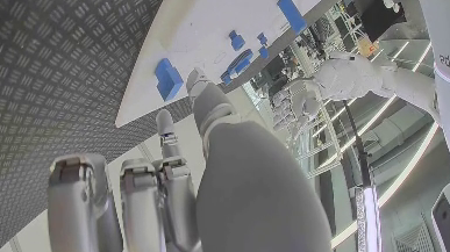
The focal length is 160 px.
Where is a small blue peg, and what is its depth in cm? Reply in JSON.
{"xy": [168, 77], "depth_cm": 12.8}
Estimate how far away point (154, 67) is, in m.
0.132
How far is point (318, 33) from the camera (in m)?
0.681
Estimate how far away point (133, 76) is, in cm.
12.3
